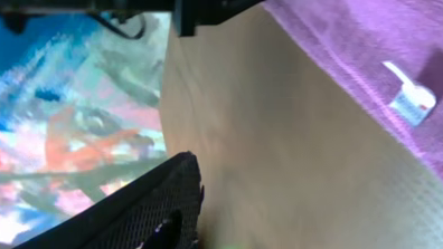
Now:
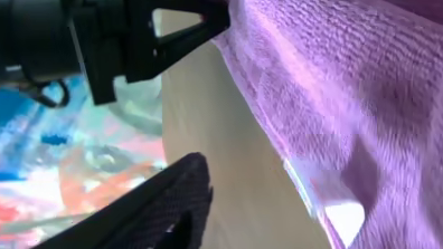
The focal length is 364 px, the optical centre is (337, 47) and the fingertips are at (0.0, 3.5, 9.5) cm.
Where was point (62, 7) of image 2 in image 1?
out of view
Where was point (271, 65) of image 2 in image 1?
[340, 17]
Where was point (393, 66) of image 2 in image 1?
out of view
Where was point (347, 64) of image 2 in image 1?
[439, 1]
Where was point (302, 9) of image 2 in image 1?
out of view
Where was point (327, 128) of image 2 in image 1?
[397, 56]
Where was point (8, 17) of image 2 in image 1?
out of view
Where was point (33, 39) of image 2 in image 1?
out of view
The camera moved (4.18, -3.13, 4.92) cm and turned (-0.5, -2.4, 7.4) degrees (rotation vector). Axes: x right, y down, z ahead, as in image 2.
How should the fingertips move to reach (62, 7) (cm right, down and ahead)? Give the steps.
Same point in image 1: out of view, so can't triangulate
Depth by eye ≈ 22.2 cm
Right of the camera ≈ -17.0 cm
Down from the camera ≈ -2.5 cm
From the fingertips = (right, down, depth) − fingertips = (-17.0, -2.5, 22.2) − (0.0, 3.5, 9.5) = (-17.0, -6.0, 12.7) cm
Would closing now pinch that exact spot? no
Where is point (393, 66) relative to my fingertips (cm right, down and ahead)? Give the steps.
Same point in image 1: out of view, so can't triangulate
Depth by eye ≈ 9.6 cm
Right of the camera = (x − centre x) × depth / focal length = (393 − 337) × 9.6 / 364 = 1.5 cm
Down from the camera = (y − centre y) × depth / focal length = (66 − 47) × 9.6 / 364 = 0.5 cm
From the fingertips = (right, down, depth) − fingertips = (1.5, 0.5, 9.6) − (0.0, 3.5, 9.5) = (1.5, -3.0, 0.1) cm
Would closing now pinch that exact spot? no
